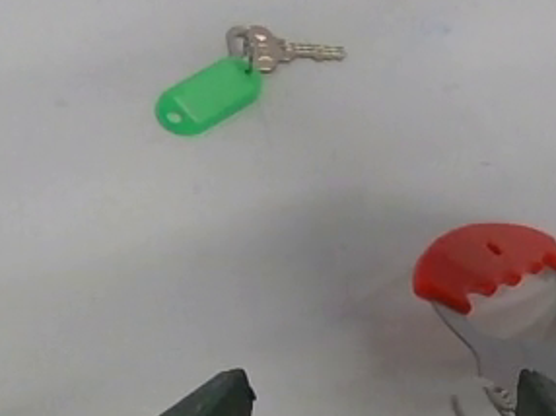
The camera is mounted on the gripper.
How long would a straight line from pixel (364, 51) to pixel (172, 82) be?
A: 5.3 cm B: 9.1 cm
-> B
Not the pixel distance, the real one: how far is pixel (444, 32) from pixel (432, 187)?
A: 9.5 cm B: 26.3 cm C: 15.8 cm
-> A
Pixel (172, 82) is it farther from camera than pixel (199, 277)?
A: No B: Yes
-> B
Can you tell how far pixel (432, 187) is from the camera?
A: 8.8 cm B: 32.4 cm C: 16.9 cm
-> B
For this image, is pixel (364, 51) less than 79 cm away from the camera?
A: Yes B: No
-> A
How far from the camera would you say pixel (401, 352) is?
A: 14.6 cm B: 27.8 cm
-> B
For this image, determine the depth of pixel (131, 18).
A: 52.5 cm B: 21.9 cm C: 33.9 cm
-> C
